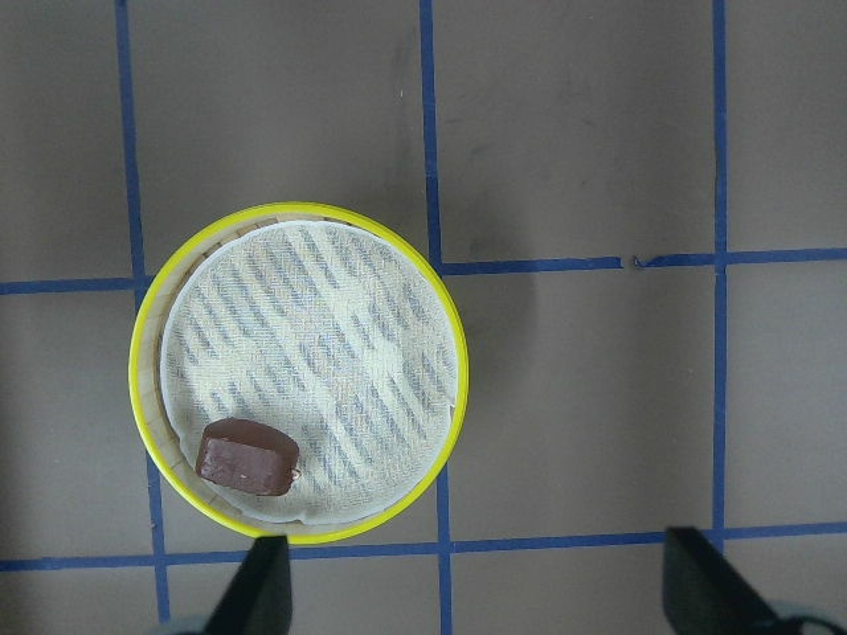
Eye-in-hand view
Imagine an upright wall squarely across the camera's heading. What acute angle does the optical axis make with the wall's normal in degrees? 84 deg
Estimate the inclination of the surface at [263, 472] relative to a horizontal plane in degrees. 2 deg
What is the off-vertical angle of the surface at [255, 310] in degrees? 89 deg
